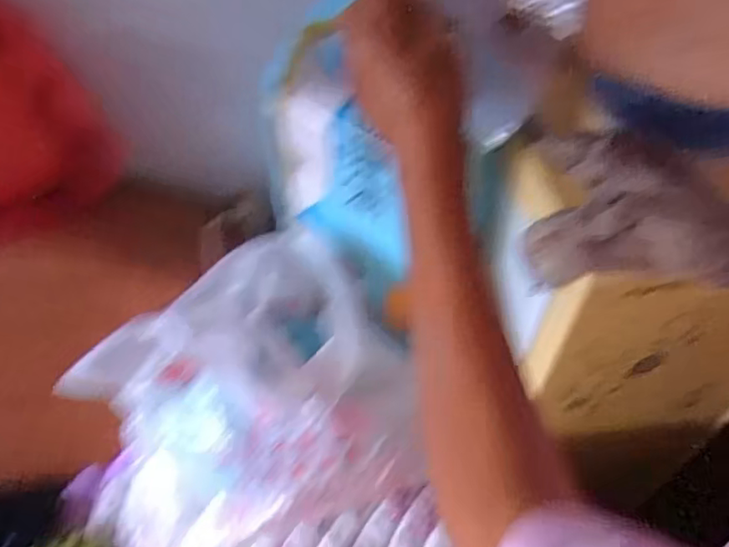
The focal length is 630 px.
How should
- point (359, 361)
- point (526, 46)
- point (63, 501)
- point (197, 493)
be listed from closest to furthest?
point (526, 46) → point (359, 361) → point (197, 493) → point (63, 501)

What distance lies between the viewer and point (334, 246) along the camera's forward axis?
0.586 meters

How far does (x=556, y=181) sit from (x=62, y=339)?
547mm

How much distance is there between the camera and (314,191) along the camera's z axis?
598 mm

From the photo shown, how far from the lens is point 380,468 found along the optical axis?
58.7 centimetres

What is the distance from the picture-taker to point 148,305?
28.01 inches

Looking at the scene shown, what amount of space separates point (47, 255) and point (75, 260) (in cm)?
2.6

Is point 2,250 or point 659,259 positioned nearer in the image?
point 659,259

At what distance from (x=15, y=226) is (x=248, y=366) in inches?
10.82

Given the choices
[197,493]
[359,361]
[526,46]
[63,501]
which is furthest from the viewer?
[63,501]

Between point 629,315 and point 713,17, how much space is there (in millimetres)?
255

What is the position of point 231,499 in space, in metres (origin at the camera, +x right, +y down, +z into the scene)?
(-0.125, 0.213, 0.592)

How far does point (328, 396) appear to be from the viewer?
21.54 inches

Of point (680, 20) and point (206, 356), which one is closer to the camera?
point (680, 20)

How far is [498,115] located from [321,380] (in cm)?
26.7

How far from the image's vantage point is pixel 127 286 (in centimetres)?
68.9

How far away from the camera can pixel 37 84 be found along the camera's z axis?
0.553 metres

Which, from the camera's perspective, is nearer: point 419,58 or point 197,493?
point 419,58

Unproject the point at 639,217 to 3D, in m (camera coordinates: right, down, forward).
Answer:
(0.197, -0.040, 0.442)

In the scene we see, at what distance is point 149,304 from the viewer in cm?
71.1

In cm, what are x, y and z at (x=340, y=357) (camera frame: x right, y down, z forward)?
(-2.1, 7.4, 55.0)

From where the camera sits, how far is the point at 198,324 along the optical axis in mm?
516

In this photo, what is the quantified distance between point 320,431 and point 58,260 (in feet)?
1.071
